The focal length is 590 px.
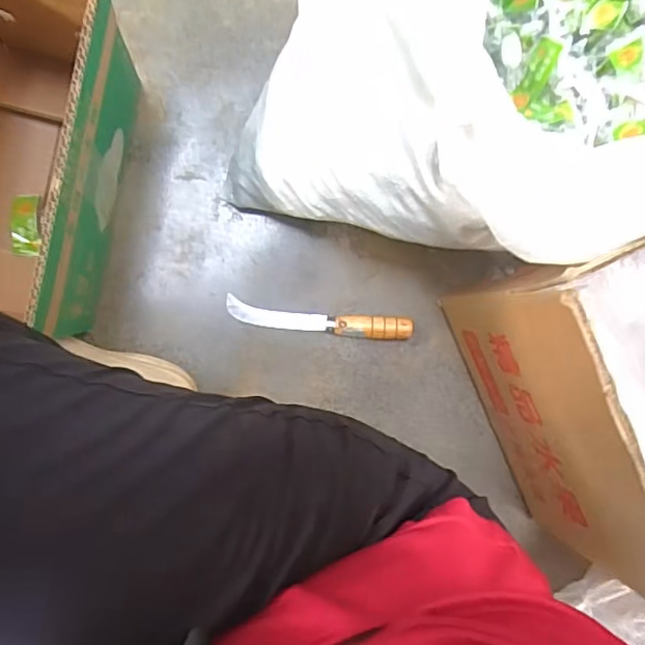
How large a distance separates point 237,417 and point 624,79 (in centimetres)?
43.4

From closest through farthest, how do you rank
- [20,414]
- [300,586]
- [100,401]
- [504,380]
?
[20,414] < [100,401] < [300,586] < [504,380]

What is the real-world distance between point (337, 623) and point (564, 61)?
46.7 centimetres

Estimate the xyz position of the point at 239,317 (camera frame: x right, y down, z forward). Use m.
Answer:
(-0.090, -0.005, 0.635)

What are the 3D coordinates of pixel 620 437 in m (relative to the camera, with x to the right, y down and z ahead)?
(0.204, 0.079, 0.403)

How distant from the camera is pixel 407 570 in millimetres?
323

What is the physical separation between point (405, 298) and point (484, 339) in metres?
0.121

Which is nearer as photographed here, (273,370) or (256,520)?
(256,520)

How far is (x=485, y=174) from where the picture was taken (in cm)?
42.5

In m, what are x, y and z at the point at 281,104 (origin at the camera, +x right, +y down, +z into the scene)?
(-0.036, -0.194, 0.522)

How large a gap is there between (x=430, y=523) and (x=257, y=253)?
1.215 feet

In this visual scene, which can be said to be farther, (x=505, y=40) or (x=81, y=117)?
(x=505, y=40)

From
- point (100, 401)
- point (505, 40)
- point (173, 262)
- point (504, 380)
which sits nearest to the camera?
point (100, 401)

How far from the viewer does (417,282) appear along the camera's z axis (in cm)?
66.0

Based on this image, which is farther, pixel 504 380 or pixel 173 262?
pixel 173 262

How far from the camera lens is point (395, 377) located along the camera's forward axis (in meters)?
0.656

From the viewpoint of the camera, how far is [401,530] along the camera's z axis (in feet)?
1.141

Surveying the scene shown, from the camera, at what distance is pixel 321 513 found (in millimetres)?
310

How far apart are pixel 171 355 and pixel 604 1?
0.527m

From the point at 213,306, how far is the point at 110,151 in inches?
7.27

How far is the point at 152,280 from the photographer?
2.059 ft

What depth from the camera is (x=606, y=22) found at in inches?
20.51

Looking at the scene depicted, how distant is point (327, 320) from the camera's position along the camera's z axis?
635mm
